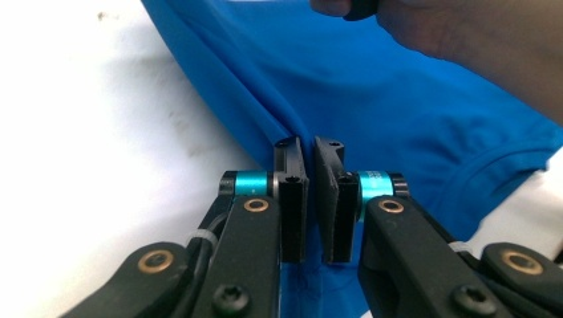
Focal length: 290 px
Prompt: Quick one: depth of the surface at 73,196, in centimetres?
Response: 12.0 centimeters

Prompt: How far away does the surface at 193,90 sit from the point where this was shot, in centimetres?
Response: 16.9 centimeters

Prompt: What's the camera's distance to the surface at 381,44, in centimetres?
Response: 24.5 centimeters

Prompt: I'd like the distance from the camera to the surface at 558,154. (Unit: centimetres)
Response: 23.3 centimeters

